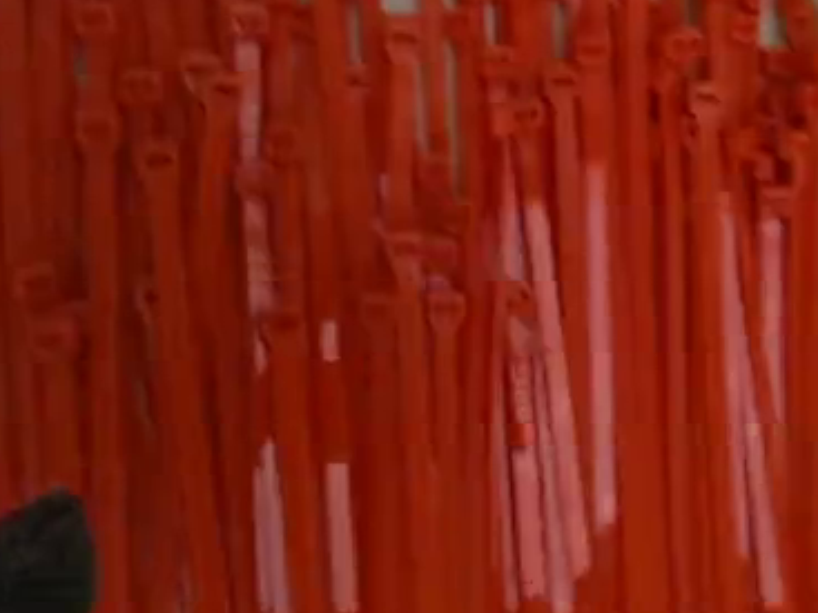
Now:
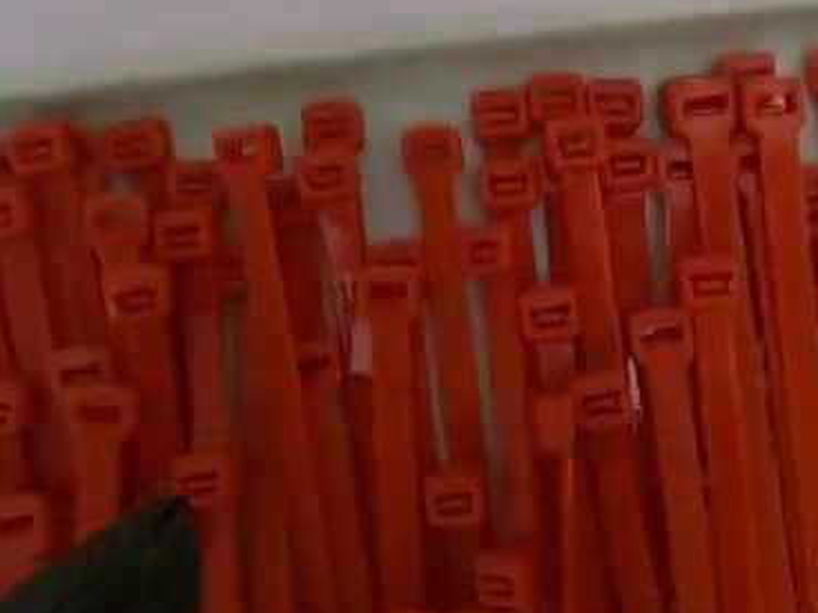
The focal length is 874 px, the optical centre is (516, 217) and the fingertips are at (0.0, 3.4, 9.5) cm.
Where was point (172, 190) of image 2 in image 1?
out of view
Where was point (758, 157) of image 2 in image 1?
out of view
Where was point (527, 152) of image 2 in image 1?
out of view
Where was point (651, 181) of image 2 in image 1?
out of view
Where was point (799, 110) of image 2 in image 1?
out of view
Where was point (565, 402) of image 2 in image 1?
[505, 112]
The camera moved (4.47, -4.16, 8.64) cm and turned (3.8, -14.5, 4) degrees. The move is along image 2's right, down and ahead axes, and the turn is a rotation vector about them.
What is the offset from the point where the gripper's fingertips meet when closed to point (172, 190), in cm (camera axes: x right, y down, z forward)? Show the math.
Same point in image 1: out of view, so can't triangulate
Depth by eye ≈ 13.6 cm
Right of the camera = (x - centre x) × depth / focal length = (172 - 516) × 13.6 / 874 = -5.4 cm
Down from the camera = (y - centre y) × depth / focal length = (190 - 217) × 13.6 / 874 = -0.4 cm
Offset = (right, down, depth) - fingertips = (-5.4, -0.4, 13.6) - (0.0, 3.4, 9.5) = (-5.4, -3.8, 4.1) cm
Would closing now pinch that exact spot? no
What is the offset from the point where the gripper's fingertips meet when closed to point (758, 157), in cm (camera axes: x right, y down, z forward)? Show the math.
Same point in image 1: out of view, so can't triangulate
Depth by eye ≈ 13.6 cm
Right of the camera = (x - centre x) × depth / focal length = (758 - 516) × 13.6 / 874 = 3.8 cm
Down from the camera = (y - centre y) × depth / focal length = (157 - 217) × 13.6 / 874 = -0.9 cm
Offset = (right, down, depth) - fingertips = (3.8, -0.9, 13.6) - (0.0, 3.4, 9.5) = (3.8, -4.3, 4.1) cm
Would closing now pinch that exact spot? no
